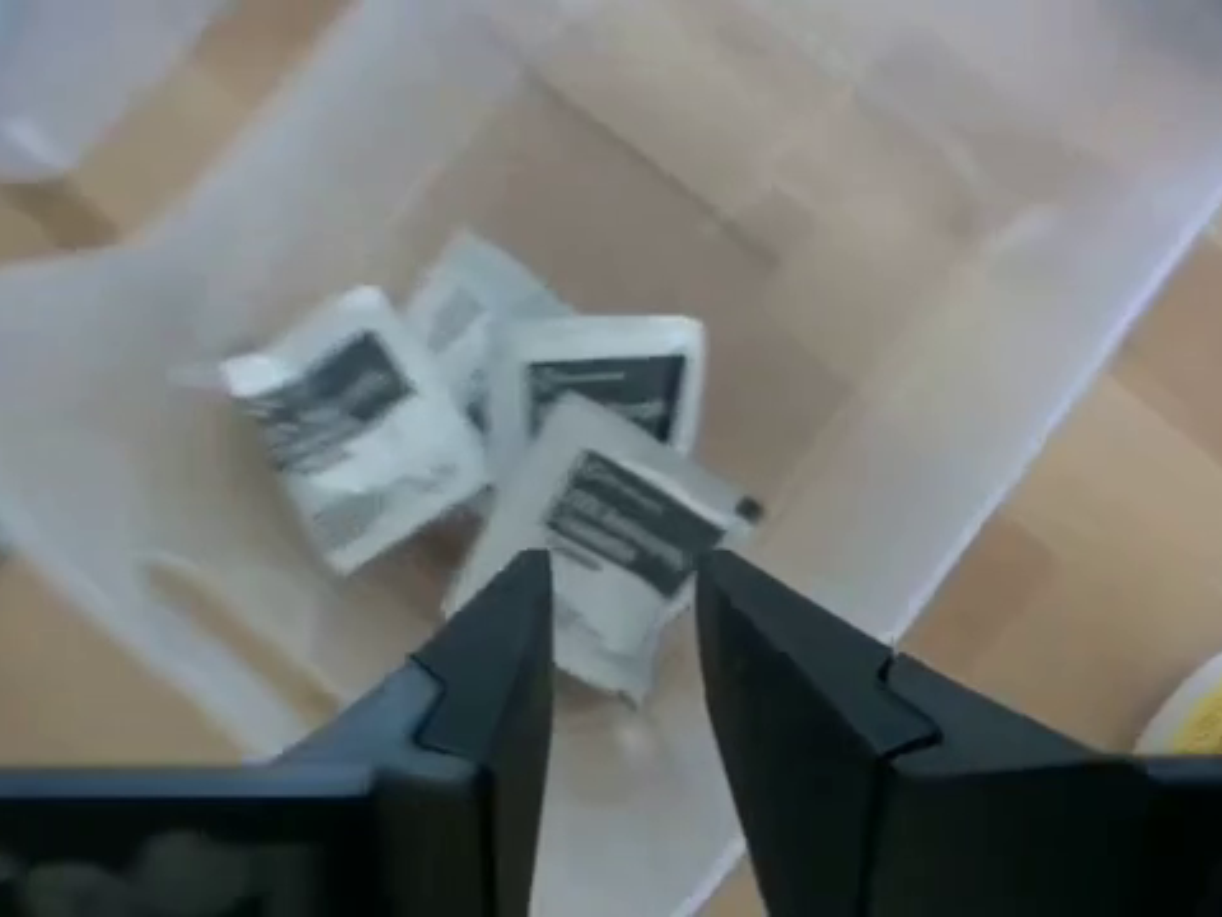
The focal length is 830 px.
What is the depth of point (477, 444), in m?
0.19
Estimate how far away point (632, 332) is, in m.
0.18
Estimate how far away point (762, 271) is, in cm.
20.4
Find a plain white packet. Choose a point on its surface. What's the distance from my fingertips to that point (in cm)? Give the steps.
Where the fingertips would meet: at (644, 595), depth ≈ 10.9 cm
Plain white packet: at (609, 357), depth ≈ 18.2 cm
Forward = object depth − fingertip depth = 18.2 − 10.9 = 7.3 cm
Right of the fingertips ≈ 0.0 cm
Down from the fingertips ≈ -3.9 cm
Total distance = √(forward² + right² + down²) = √(7.3² + 0.0² + (-3.9)²) = 8.3 cm
